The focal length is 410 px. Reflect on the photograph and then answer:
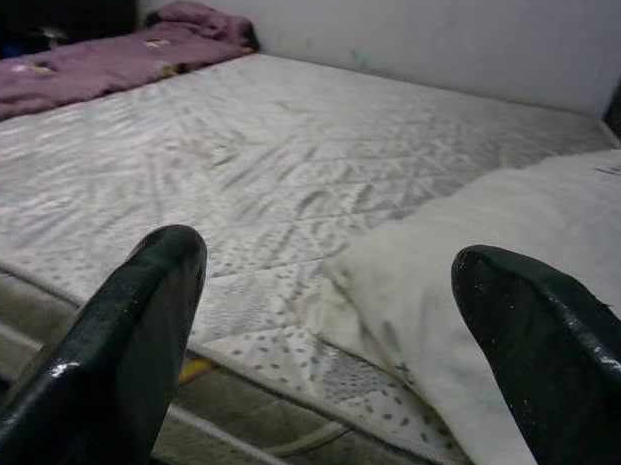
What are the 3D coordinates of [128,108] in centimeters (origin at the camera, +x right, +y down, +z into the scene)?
(-43.7, -29.7, 95.9)

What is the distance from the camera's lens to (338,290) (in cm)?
46.7

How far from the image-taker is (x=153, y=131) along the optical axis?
0.860 m

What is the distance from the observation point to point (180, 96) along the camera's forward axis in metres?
1.067

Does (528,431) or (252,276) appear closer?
(528,431)

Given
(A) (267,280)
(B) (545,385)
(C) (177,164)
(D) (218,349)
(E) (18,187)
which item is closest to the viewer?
(B) (545,385)

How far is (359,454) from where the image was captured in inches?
14.44

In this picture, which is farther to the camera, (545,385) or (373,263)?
(373,263)

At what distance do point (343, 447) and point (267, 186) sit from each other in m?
0.447

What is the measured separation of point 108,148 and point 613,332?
0.852 metres

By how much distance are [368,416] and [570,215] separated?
0.276 m

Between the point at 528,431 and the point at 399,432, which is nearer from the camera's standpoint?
the point at 528,431

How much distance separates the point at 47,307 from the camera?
45.7 centimetres

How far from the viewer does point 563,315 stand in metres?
0.065

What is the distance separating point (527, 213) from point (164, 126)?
2.482 ft

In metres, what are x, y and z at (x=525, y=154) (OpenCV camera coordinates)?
(0.523, -0.190, 0.978)

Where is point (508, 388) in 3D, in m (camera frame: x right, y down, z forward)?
(0.040, 0.031, 0.081)

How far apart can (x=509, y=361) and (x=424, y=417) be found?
34.3 cm

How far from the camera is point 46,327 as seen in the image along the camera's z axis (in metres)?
0.457

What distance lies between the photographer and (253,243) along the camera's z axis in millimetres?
568

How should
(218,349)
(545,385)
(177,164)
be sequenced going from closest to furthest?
(545,385) < (218,349) < (177,164)

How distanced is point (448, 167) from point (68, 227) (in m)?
0.714

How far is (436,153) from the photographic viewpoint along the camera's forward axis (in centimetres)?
91.8
